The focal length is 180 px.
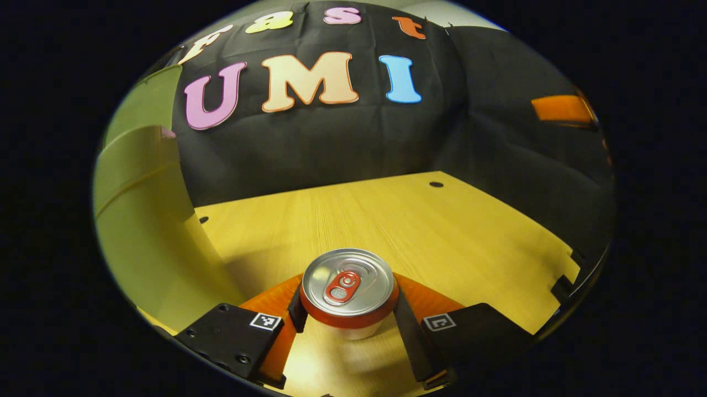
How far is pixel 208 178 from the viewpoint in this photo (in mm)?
491

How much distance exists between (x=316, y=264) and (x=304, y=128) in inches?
22.22

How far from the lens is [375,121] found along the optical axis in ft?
1.905

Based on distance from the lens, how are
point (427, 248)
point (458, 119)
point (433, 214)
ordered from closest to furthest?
point (427, 248) < point (433, 214) < point (458, 119)

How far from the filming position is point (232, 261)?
27.0 cm

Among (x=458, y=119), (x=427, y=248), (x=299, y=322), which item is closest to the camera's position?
(x=299, y=322)

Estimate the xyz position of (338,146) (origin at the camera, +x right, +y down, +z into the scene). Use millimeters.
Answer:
(-54, -219, 603)

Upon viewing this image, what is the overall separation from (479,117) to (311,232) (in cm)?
81.6

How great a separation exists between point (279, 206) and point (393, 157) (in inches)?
18.20

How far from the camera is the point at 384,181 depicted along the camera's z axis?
61.6cm

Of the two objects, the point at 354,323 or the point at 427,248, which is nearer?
the point at 354,323

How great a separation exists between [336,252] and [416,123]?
65.4 cm

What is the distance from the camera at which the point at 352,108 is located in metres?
0.549

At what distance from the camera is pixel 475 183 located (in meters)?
0.683

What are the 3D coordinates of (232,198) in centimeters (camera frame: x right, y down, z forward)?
(-46.7, -0.9, 55.8)

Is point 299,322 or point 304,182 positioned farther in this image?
point 304,182

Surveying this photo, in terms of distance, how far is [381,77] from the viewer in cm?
50.2

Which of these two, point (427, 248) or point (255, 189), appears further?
point (255, 189)

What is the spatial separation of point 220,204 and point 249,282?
1.560ft

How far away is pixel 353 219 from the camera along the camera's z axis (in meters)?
0.398

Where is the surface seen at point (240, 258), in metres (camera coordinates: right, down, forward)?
(-0.226, 0.133, 0.278)

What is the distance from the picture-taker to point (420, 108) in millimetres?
555

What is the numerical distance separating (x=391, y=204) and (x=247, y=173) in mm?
507
